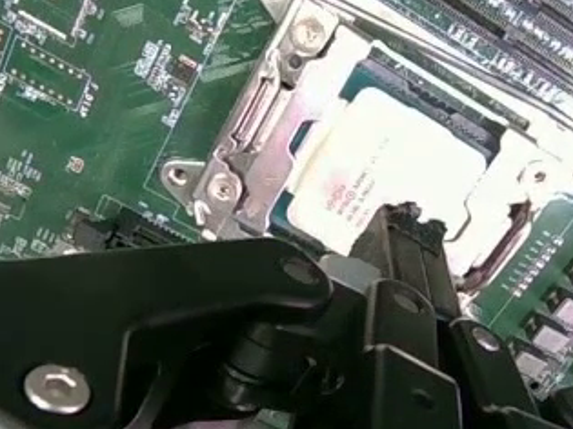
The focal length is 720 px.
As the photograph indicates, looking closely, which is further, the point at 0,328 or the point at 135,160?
the point at 135,160

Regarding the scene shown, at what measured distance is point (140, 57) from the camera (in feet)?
0.624

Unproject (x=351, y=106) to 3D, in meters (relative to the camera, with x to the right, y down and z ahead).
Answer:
(0.017, -0.027, 0.182)

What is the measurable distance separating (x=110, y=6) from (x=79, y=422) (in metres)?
0.138

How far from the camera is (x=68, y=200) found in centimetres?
20.7

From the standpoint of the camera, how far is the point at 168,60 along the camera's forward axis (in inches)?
7.48

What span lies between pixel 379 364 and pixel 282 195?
0.348 ft

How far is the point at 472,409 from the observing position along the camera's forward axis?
10.3 cm

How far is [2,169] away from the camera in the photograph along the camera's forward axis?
0.205m

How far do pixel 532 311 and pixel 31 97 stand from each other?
0.496 ft

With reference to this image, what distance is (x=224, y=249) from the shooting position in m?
0.109

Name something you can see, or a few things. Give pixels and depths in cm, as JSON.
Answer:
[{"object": "cpu cover", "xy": [290, 66], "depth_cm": 18.3}]

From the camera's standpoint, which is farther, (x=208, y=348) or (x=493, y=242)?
(x=493, y=242)

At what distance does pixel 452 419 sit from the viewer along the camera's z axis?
8.8 cm

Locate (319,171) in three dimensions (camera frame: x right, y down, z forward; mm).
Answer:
(9, -11, 189)

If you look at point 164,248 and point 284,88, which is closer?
point 164,248

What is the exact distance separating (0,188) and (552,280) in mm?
158

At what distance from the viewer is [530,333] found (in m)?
0.206
